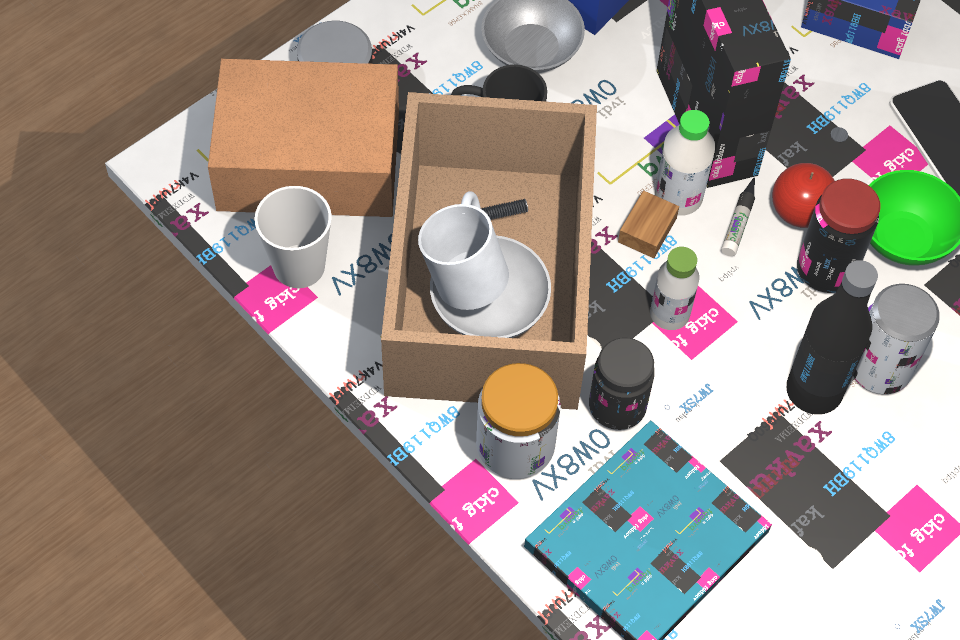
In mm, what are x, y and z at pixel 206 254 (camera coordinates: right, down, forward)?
(-294, -71, 1901)

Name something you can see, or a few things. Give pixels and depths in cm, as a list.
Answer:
- jar [838,233]: 179.5 cm
- box [305,134]: 187.6 cm

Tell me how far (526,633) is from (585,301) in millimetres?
956

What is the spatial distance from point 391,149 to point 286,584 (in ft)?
3.109

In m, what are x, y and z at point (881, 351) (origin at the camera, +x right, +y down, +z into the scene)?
(0.401, 0.031, 1.764)

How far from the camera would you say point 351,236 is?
6.287 feet

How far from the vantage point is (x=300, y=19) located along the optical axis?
3125 millimetres

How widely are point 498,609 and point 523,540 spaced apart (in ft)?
2.852

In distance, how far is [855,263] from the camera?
164.1 cm

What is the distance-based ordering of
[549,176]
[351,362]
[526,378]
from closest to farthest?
1. [526,378]
2. [351,362]
3. [549,176]

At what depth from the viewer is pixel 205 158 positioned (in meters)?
1.962

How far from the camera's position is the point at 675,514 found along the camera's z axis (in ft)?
5.706

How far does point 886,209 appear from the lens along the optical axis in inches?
76.34

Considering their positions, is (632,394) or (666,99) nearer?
(632,394)

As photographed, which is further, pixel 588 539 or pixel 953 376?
pixel 953 376

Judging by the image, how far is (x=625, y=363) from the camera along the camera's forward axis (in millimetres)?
1735

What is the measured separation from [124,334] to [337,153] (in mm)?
1044

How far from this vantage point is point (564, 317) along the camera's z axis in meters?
1.869
